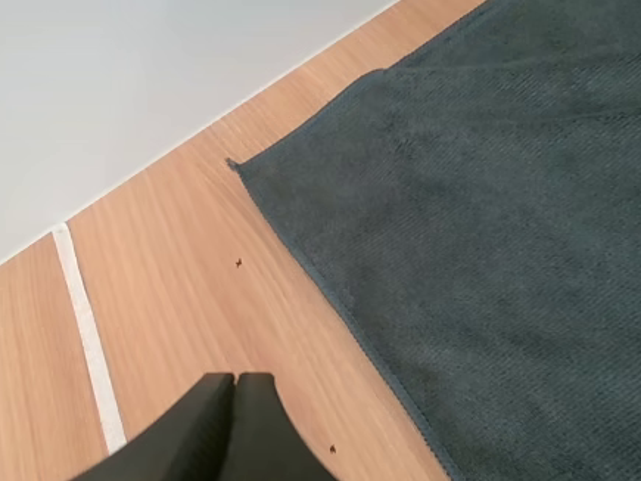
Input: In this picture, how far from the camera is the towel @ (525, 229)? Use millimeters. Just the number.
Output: 280
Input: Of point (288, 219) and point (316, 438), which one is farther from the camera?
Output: point (288, 219)
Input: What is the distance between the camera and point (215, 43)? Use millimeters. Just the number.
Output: 355
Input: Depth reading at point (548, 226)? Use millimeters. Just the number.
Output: 277
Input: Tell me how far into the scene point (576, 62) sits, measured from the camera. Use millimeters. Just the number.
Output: 320
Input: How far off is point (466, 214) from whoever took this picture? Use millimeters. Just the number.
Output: 294
